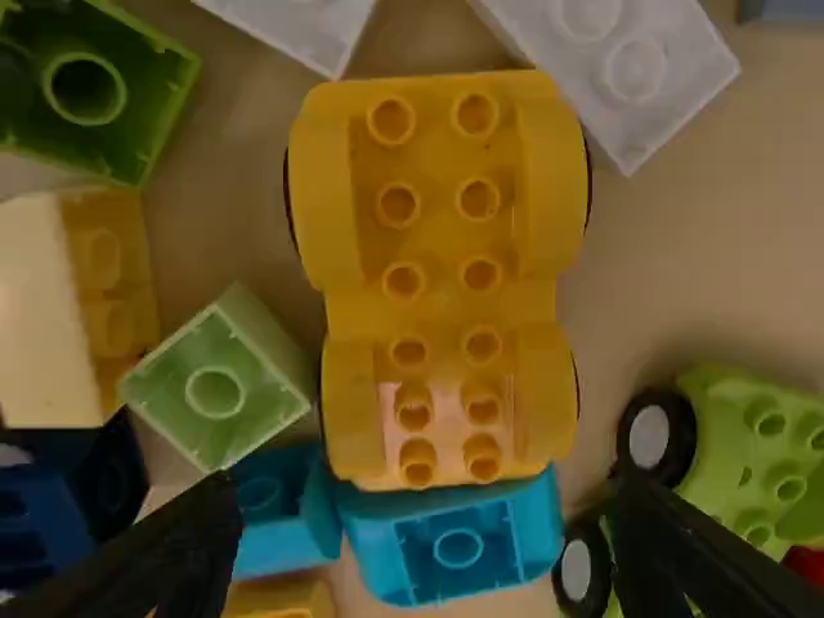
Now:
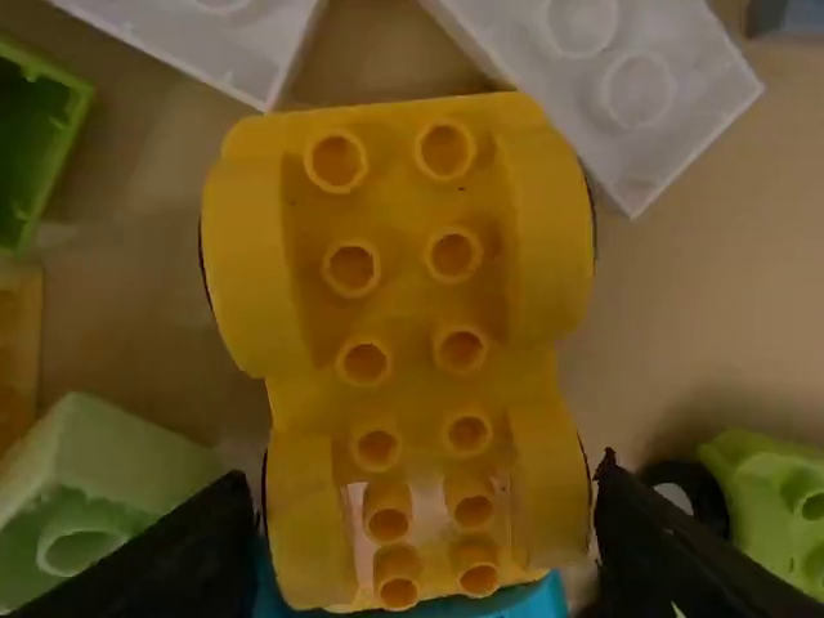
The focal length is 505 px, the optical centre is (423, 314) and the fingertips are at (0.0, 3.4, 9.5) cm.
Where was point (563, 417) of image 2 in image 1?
[560, 340]
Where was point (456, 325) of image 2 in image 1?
[477, 255]
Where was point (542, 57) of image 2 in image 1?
[559, 39]
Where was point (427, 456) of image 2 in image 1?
[448, 363]
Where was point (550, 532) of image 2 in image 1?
[544, 435]
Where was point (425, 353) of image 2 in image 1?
[452, 277]
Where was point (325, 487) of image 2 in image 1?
[366, 382]
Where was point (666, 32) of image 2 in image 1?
[661, 20]
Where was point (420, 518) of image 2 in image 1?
[440, 415]
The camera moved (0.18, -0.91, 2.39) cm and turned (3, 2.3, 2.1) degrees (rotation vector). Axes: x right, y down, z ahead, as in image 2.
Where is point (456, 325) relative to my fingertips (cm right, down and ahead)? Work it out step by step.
Same point in image 1: (477, 255)
Lens distortion: small
Corrected for the turn = (477, 255) rotated by (-3, -2.3, -2.1) degrees = (455, 280)
Parallax in y = 280 - 325 = -45 px
Pixels from centre = 280 - 314 = -34 px
Depth = (focal length · move down - pixels from centre · move ahead) / parallax = (505 · (-0.91) - (-34) · 2.39) / (-45) = (-459.55 - (-81.26)) / (-45) = -378.29 / (-45) = 8.4 cm
Right of the camera = (x - centre x) · depth / focal length = (456 - 423) · 8.4 / 505 = 0.5 cm
Down from the camera = (y - centre y) · depth / focal length = (325 - 314) · 8.4 / 505 = 0.2 cm
From the fingertips = (right, down, depth) - fingertips = (0.5, 0.2, 8.4) - (0.0, 3.4, 9.5) = (0.5, -3.2, -1.1) cm
Between the fingers? no
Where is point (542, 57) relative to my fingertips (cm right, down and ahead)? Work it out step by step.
Same point in image 1: (559, 39)
Lens distortion: small
Corrected for the turn = (559, 39) rotated by (-3, -2.3, -2.1) degrees = (525, 71)
Parallax in x = 525 - 542 = -17 px
Pixels from centre = 525 - 423 = 102 px
Depth = (focal length · move right - pixels from centre · move ahead) / parallax = (505 · 0.18 - 102 · 2.39) / (-17) = (90.9 - 243.78) / (-17) = -152.88 / (-17) = 9.0 cm
Right of the camera = (x - centre x) · depth / focal length = (542 - 423) · 9.0 / 505 = 2.1 cm
Down from the camera = (y - centre y) · depth / focal length = (57 - 314) · 9.0 / 505 = -4.6 cm
From the fingertips = (right, down, depth) - fingertips = (2.1, -4.6, 9.0) - (0.0, 3.4, 9.5) = (2.1, -8.0, -0.5) cm
Between the fingers? no
